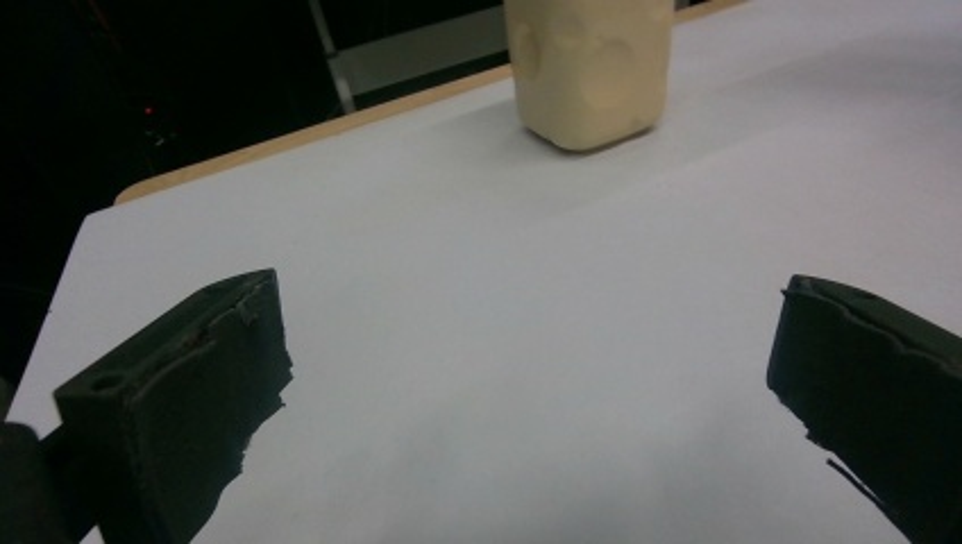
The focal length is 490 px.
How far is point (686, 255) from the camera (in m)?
0.233
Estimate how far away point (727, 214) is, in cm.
25.2
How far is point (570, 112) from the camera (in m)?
0.301
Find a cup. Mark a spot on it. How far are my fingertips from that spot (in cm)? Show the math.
Where the fingertips would meet: at (522, 305), depth: about 11.4 cm
Cup: at (588, 71), depth: about 28.3 cm
Ahead = object depth - fingertip depth = 28.3 - 11.4 = 16.9 cm
Right of the fingertips: about 5.3 cm
Down from the fingertips: about -12.4 cm
Straight-line distance = sqrt(ahead^2 + right^2 + down^2) = sqrt(16.9^2 + 5.3^2 + (-12.4)^2) = 21.6 cm
